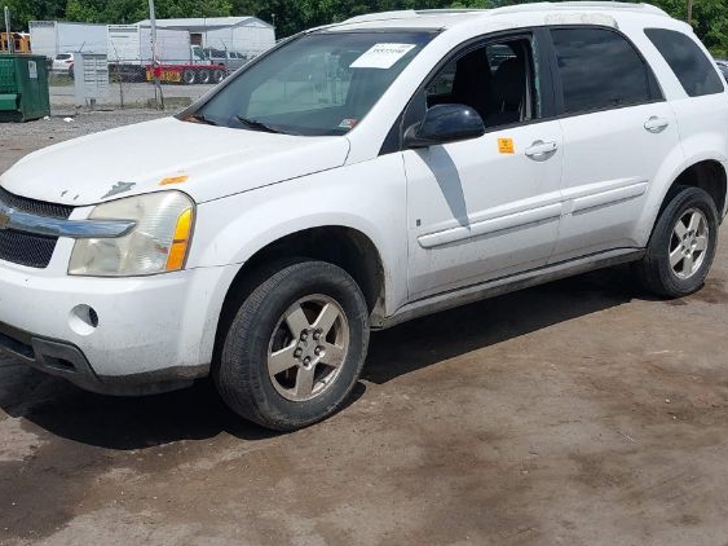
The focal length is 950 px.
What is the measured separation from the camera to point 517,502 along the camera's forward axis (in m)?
3.71

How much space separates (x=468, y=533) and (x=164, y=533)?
112 cm

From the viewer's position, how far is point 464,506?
3686 millimetres

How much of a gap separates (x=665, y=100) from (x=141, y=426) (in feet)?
12.1

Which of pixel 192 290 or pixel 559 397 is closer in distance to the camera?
pixel 192 290

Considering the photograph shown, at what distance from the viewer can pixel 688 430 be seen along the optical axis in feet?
14.3

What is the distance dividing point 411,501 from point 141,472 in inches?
45.8

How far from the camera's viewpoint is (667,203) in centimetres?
606

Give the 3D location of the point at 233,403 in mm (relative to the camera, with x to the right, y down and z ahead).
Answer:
(-571, 569, 4196)

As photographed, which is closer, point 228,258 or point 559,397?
point 228,258

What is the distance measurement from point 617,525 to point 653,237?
2.89 meters

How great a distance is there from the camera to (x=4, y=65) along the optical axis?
847 inches

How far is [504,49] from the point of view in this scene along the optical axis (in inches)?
208

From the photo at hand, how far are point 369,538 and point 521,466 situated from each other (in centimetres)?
85

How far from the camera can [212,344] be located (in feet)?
13.3

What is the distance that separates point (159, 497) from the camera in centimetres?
382

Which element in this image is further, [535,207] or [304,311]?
[535,207]

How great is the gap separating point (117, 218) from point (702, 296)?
422 cm

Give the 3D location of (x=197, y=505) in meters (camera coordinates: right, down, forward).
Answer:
(-0.65, 0.90, 3.74)

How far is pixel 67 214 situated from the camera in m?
4.04

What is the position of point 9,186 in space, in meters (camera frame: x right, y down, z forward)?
(-1.64, -0.40, 4.44)
